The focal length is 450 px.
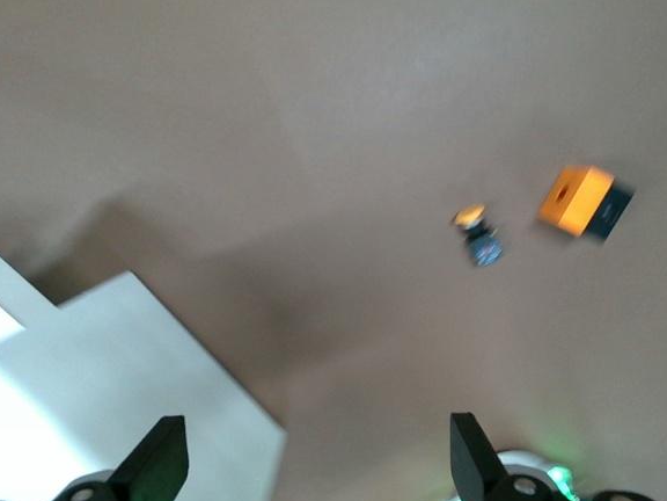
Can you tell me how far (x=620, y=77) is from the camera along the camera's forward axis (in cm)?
56.6

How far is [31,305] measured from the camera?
49.2cm

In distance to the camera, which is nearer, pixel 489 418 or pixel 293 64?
pixel 293 64

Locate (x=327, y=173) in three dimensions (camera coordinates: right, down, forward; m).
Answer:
(-0.009, -0.106, 0.623)

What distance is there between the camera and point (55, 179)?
0.653 m

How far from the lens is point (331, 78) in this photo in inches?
23.40

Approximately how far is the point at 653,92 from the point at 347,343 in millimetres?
536

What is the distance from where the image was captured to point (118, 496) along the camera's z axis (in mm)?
112

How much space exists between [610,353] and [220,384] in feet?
1.916

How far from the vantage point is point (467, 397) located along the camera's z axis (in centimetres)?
68.3

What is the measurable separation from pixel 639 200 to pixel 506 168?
0.190 metres

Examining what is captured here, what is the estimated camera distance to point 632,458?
0.686 metres

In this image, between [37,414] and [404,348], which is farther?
[404,348]

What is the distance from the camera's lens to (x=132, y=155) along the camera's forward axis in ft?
2.092

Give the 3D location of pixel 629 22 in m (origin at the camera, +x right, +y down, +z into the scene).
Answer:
(0.371, -0.286, 0.551)

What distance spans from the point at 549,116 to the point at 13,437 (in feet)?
2.289

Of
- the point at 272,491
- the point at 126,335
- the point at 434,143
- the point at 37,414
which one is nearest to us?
the point at 37,414

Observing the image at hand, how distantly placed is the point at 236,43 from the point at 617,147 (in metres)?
0.524

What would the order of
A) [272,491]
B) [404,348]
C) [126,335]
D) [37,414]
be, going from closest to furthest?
[37,414] → [126,335] → [404,348] → [272,491]

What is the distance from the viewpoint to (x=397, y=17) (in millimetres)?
571

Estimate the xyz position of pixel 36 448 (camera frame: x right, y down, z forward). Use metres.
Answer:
(-0.273, 0.182, 0.414)

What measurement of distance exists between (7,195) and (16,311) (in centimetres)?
28.2

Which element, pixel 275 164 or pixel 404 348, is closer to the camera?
pixel 275 164
